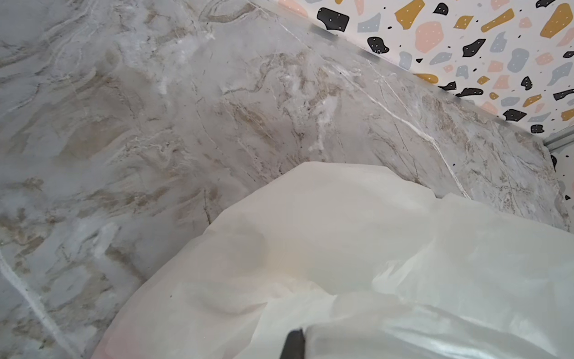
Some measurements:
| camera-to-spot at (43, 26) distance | 329 millimetres |
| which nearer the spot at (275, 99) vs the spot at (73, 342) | The spot at (73, 342) |
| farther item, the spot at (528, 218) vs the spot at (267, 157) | The spot at (528, 218) |
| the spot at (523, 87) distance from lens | 610 millimetres |
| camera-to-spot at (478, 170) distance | 554 millimetres |
